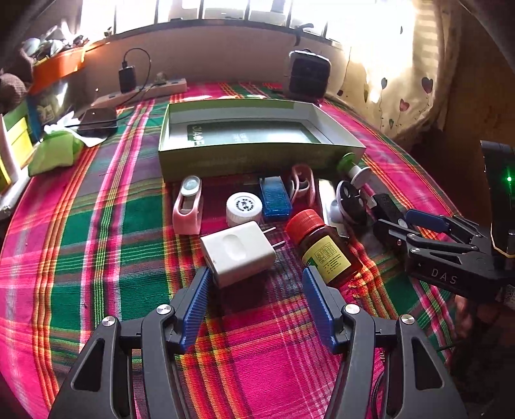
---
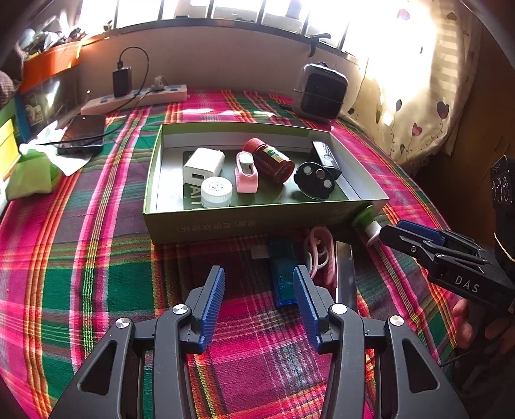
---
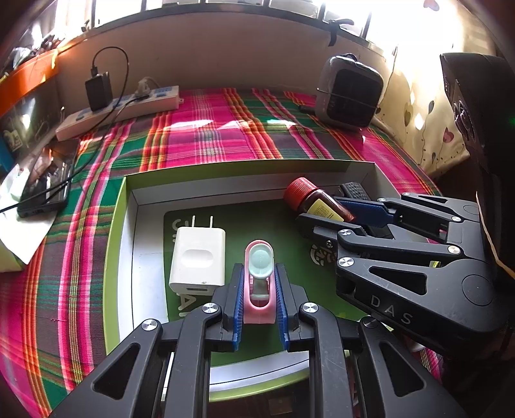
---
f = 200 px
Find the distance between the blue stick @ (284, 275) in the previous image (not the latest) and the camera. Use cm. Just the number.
13.3
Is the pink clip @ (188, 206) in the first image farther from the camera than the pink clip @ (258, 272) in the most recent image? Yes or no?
Yes.
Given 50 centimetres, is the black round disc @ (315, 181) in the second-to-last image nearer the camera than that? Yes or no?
Yes.
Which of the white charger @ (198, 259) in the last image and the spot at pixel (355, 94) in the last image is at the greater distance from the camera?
spot at pixel (355, 94) in the last image
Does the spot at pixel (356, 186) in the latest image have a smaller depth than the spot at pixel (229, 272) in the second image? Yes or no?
No.
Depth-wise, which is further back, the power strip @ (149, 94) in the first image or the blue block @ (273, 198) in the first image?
power strip
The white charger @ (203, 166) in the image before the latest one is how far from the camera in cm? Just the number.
18.0
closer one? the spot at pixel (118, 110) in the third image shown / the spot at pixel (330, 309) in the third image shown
spot at pixel (330, 309) in the third image shown
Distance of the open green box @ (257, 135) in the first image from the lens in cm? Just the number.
25.4
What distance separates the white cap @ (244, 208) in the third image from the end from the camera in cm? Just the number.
14.4
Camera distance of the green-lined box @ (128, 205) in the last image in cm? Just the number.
12.8
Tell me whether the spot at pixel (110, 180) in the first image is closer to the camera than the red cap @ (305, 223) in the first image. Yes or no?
No.
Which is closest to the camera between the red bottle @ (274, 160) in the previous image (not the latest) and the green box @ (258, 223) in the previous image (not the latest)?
green box
